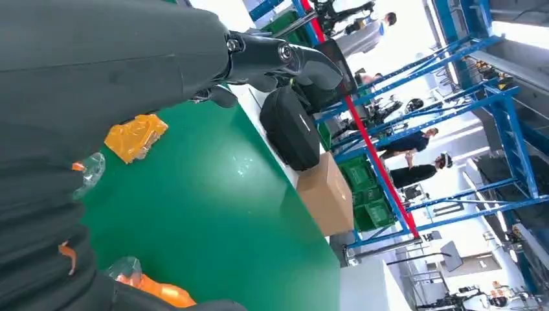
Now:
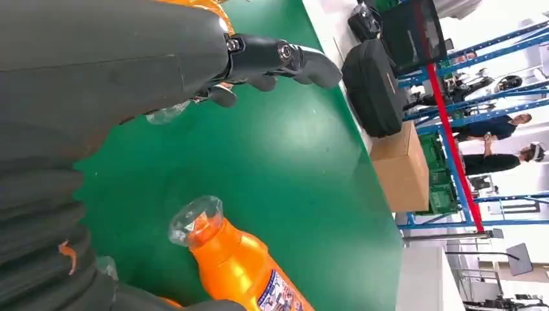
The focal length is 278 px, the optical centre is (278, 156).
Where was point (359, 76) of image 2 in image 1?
[275, 120]
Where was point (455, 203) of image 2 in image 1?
[391, 214]
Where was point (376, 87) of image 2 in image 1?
[291, 128]
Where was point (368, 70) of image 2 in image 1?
[282, 115]
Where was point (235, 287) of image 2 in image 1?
out of view
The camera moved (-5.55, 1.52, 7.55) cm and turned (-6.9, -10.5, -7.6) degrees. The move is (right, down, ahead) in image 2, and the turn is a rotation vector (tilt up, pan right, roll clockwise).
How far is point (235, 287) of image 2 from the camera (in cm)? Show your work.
Same point in image 1: out of view, so can't triangulate
Depth ≈ 28.1 cm
